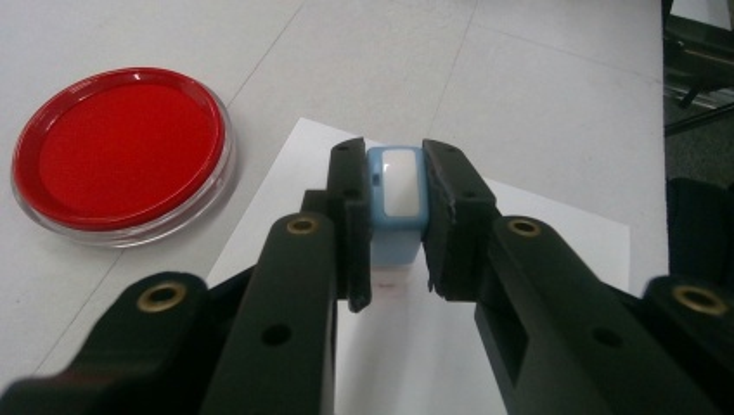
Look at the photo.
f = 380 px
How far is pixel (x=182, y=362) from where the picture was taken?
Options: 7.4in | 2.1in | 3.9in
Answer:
2.1in
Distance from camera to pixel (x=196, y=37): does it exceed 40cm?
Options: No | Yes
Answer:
No
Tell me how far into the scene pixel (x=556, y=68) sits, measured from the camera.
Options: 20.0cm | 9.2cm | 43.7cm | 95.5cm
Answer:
20.0cm
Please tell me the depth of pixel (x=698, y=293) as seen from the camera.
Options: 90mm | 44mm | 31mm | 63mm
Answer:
63mm
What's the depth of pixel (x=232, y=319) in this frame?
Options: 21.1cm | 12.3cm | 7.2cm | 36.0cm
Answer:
7.2cm
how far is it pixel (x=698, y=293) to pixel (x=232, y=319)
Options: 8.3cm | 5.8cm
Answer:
8.3cm
